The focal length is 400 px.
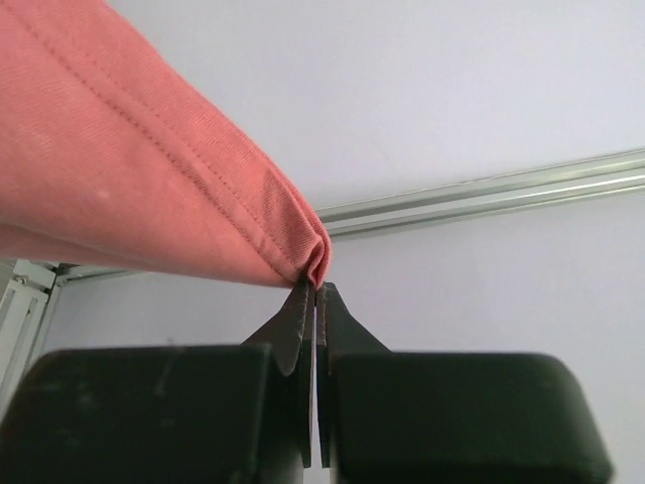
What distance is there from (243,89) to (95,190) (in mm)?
197

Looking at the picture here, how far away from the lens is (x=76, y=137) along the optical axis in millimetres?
131

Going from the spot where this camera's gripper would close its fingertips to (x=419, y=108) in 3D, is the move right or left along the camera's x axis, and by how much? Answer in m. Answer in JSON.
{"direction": "right", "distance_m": 0.083}

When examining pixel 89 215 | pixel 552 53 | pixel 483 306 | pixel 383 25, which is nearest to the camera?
pixel 89 215

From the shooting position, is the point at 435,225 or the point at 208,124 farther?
the point at 435,225

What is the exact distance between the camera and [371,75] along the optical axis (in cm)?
29.8

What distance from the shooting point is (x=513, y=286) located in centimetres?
38.6

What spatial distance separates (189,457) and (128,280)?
54.0cm

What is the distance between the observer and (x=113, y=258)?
0.15m

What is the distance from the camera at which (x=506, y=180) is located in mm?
418

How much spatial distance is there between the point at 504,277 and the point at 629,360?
0.12m

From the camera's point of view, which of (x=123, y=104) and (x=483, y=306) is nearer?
(x=123, y=104)

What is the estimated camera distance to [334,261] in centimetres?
44.7

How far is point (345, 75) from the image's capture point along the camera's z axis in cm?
29.7

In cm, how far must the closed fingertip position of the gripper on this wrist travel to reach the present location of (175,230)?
5.8

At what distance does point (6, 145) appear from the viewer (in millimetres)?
118

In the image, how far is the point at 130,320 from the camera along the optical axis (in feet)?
1.58

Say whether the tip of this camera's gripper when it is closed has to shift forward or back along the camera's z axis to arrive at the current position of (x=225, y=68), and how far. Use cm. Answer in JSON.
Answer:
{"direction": "forward", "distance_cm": 13.9}

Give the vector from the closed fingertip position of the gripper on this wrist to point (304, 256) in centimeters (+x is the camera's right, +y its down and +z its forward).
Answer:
(-0.5, -1.2, 0.1)

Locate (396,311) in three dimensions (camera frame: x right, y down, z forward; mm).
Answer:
(74, 71, 403)

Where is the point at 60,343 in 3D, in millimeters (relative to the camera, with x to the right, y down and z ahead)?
(-330, 128, 490)

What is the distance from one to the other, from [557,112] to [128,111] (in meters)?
0.35

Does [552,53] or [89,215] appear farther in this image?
[552,53]

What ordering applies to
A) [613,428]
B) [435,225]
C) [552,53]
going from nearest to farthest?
[552,53], [613,428], [435,225]

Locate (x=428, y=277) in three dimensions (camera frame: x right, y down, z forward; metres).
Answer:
(0.109, 0.038, 0.411)

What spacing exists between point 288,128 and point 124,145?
216 mm

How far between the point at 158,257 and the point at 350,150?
251 mm
